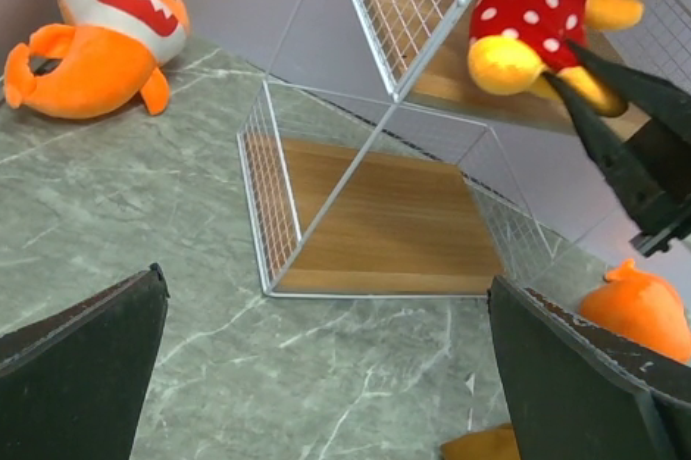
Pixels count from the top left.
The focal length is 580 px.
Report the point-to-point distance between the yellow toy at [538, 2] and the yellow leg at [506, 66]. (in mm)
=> 48
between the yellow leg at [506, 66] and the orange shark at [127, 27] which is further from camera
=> orange shark
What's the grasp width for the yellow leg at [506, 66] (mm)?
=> 41
